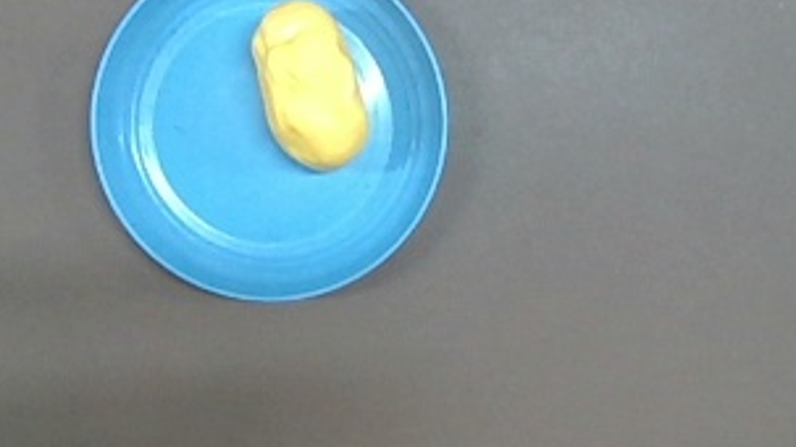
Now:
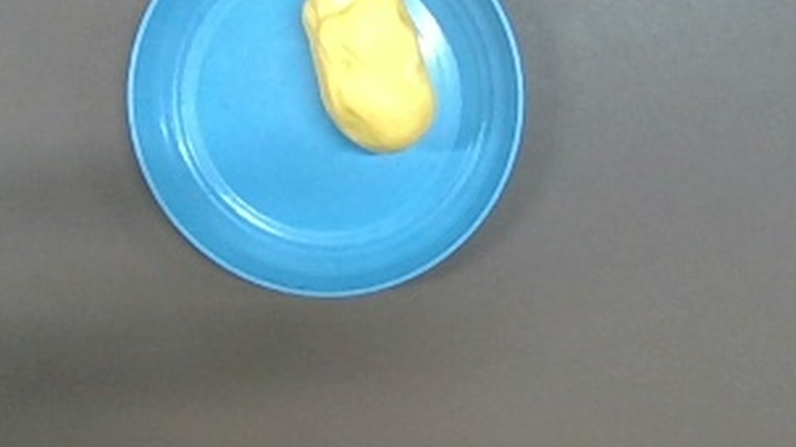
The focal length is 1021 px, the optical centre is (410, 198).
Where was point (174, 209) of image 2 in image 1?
[130, 219]
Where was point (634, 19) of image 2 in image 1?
[546, 58]
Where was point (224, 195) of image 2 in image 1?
[176, 209]
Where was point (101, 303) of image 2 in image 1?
[57, 309]
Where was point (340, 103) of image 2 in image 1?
[284, 123]
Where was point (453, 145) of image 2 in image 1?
[385, 167]
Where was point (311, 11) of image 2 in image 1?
[260, 42]
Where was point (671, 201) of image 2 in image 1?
[578, 219]
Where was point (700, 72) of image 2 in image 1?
[603, 105]
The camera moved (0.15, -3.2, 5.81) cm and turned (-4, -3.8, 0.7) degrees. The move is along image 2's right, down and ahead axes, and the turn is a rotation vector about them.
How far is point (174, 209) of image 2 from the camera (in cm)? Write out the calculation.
Same point in image 1: (130, 219)
Lens distortion: small
Corrected for the turn = (130, 219) rotated by (4, 3.8, -0.7) degrees = (201, 151)
Disparity in y = 151 − 209 = -58 px
Pixels from centre = 151 − 198 = -47 px
Depth = (focal length × move down − pixels from centre × move ahead) / disparity = (1021 × (-3.2) − (-47) × 5.81) / (-58) = (-3267.2 − (-273.07)) / (-58) = -2994.13 / (-58) = 51.6 cm
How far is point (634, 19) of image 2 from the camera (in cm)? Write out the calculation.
Same point in image 1: (546, 58)
Lens distortion: small
Corrected for the turn = (546, 58) rotated by (4, 3.8, -0.7) degrees = (616, -20)
Disparity in y = -20 − 19 = -39 px
Pixels from centre = -20 − 198 = -218 px
Depth = (focal length × move down − pixels from centre × move ahead) / disparity = (1021 × (-3.2) − (-218) × 5.81) / (-39) = (-3267.2 − (-1266.58)) / (-39) = -2000.62 / (-39) = 51.3 cm
